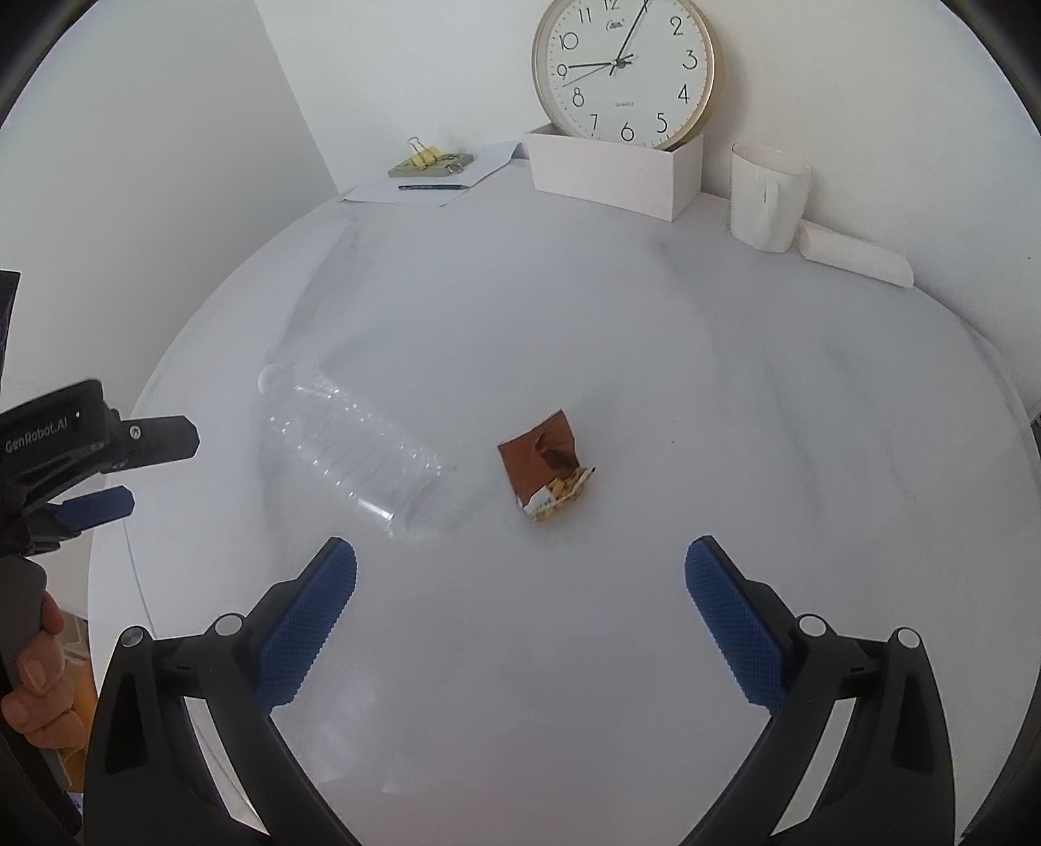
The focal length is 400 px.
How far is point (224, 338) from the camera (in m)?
0.45
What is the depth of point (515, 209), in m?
0.45
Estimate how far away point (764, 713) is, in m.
0.15
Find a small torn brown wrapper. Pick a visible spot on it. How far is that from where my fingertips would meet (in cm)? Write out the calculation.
Where the fingertips would meet: at (522, 539), depth ~ 12.9 cm
Small torn brown wrapper: at (547, 474), depth ~ 23.6 cm
Forward = object depth - fingertip depth = 23.6 - 12.9 = 10.7 cm
Right of the fingertips ~ 1.5 cm
Down from the fingertips ~ -1.0 cm
Distance = sqrt(forward**2 + right**2 + down**2) = sqrt(10.7**2 + 1.5**2 + (-1.0)**2) = 10.9 cm
